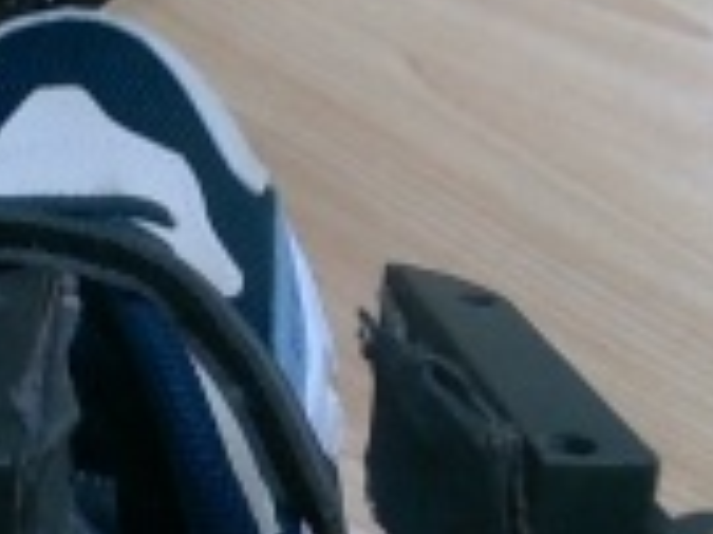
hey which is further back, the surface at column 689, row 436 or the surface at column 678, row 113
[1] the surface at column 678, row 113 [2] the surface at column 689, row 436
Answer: [1]
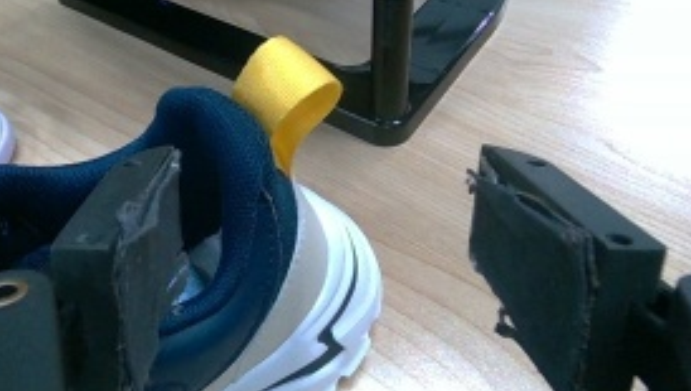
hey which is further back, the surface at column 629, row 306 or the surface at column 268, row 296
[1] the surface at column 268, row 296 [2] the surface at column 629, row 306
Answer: [1]
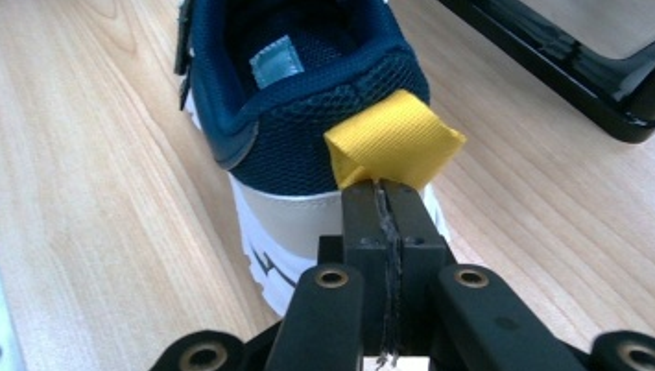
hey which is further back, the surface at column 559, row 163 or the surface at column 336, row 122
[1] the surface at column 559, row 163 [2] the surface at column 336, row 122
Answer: [1]
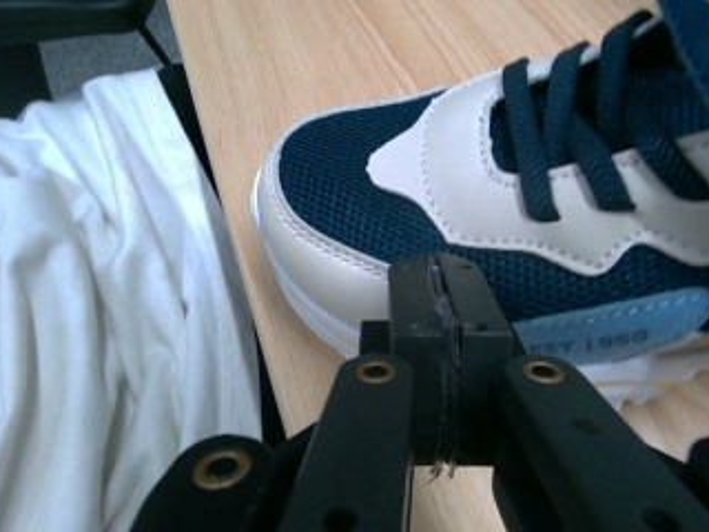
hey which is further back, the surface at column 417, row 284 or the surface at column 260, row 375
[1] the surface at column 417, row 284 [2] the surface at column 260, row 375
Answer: [2]
